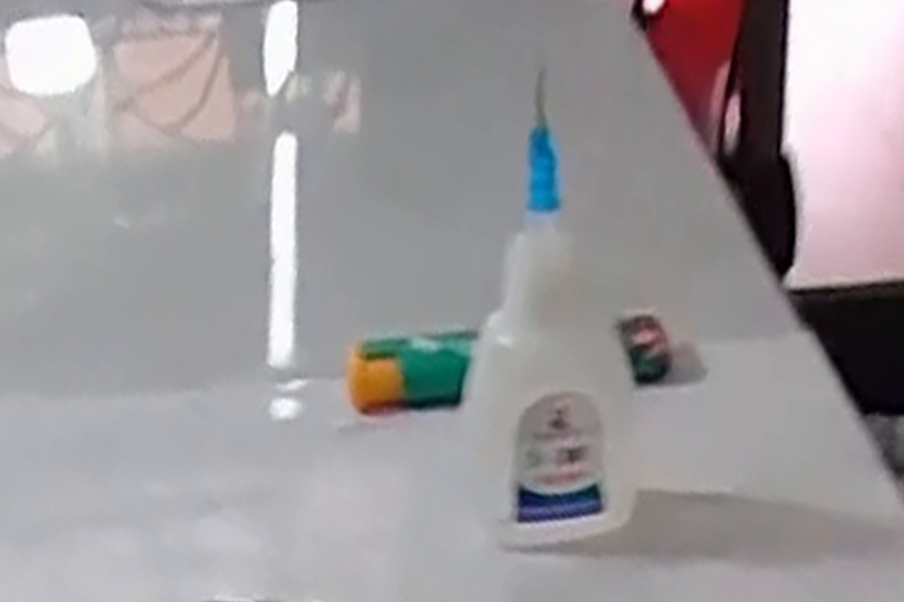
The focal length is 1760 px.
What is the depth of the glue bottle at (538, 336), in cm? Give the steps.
Opposite edges: (544, 74), (541, 547)
Real span ≈ 9.5 cm
Span in the image = √((544 − 541)² + (547 − 74)²) = 473 px
Distance from the camera = focal length × real span / span in the image = 1760 × 9.5 / 473 = 35.3 cm
